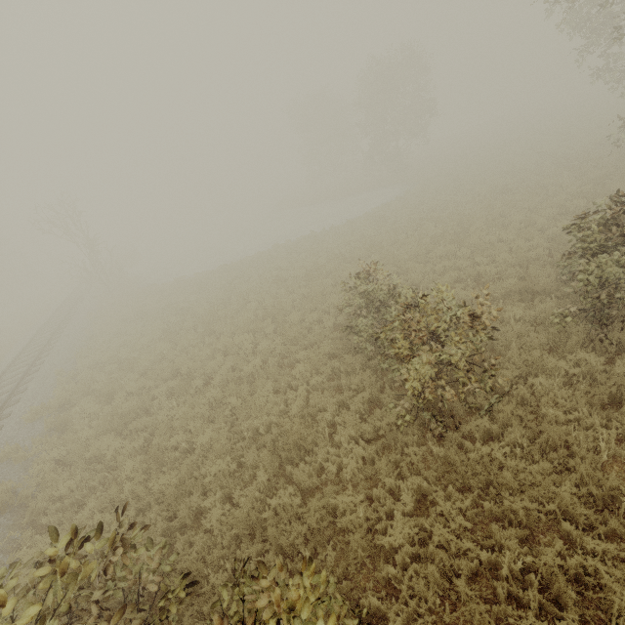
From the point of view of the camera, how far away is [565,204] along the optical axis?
1287 cm

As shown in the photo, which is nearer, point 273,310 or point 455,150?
point 273,310

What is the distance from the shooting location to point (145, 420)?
29.3ft

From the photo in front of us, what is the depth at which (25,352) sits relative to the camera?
18.5 metres

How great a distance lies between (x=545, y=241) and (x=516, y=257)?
1.56 metres

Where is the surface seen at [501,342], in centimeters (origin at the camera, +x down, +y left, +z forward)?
(74, -467, 773)

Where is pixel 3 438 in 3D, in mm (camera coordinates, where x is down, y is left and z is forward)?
(4180, 10215, 10328)

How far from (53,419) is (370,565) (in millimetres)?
11306

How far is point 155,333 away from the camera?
14.9 m

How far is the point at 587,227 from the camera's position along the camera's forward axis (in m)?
6.38

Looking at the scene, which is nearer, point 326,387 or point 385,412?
point 385,412

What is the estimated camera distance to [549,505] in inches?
178

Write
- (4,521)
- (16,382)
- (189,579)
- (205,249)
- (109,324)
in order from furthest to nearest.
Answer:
(205,249), (109,324), (16,382), (4,521), (189,579)

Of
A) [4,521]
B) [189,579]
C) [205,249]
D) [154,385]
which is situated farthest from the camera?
[205,249]

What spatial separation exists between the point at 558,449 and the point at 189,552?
6193 mm

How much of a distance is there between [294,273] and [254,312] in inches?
123

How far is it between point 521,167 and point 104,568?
1022 inches

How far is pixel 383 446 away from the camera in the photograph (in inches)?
253

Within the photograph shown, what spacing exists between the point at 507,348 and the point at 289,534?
6.10 metres

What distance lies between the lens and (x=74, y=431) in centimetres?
1010

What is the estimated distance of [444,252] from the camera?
1345 centimetres

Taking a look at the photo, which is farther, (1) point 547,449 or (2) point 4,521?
(2) point 4,521
